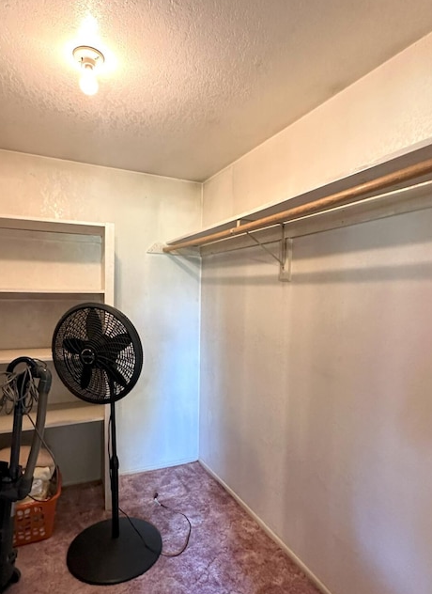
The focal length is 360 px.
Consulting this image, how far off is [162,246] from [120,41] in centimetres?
160

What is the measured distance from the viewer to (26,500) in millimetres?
1967

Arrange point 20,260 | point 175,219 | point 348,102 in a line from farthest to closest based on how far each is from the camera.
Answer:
point 175,219 → point 20,260 → point 348,102

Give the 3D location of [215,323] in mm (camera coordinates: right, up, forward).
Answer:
(-13, -218, 2833)

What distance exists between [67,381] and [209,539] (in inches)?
50.9

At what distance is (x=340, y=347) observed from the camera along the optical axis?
5.56 feet

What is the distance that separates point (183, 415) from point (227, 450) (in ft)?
1.80

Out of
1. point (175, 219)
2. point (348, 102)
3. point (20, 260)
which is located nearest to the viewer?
point (348, 102)

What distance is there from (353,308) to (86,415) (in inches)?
71.3

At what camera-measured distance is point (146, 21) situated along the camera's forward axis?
50.5 inches

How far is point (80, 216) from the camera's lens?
8.52 ft

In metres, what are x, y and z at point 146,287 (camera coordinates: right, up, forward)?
(-0.57, 0.08, 2.86)

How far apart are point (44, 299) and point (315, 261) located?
1.88 metres

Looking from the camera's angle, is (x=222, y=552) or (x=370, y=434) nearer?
(x=370, y=434)

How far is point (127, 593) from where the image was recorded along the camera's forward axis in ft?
5.48

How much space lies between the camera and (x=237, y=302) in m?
2.54

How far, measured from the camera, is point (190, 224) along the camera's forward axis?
9.90 ft

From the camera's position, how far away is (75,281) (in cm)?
260

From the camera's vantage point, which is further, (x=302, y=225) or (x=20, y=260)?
(x=20, y=260)

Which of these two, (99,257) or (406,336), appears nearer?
(406,336)

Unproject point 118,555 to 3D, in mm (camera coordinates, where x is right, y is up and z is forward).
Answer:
(-539, -1429, 1870)

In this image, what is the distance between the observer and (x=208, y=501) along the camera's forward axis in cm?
248

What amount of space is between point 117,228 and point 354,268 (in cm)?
180
